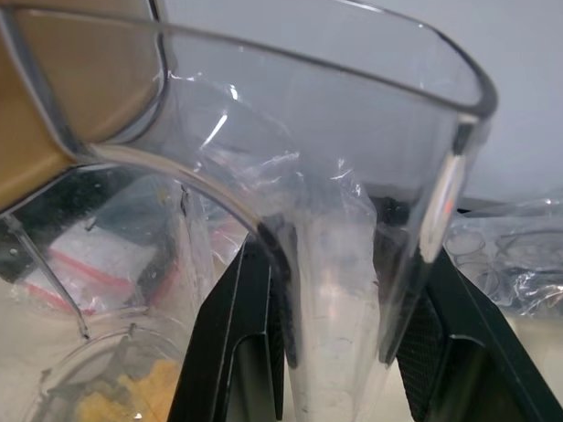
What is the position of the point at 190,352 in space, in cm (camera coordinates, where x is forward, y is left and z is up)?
(5.9, 1.5, -2.3)

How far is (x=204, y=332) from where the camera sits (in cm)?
6.1

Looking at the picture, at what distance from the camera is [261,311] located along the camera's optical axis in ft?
0.21

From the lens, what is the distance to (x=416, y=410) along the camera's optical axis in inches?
3.43

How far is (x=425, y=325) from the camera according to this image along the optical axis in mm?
65

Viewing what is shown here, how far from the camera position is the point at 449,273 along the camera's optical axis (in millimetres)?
74

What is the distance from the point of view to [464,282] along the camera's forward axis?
0.245ft

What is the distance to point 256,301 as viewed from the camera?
0.07m

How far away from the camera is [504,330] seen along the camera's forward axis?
6.5cm

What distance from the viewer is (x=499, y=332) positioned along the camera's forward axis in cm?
6.4
